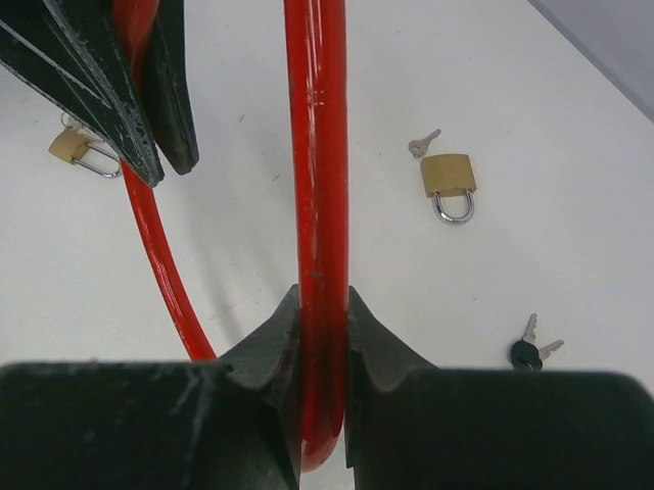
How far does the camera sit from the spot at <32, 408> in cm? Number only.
3.2

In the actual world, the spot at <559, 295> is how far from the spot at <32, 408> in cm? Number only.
41.1

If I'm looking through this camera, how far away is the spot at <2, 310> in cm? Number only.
34.4

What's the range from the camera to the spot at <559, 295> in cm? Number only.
36.5

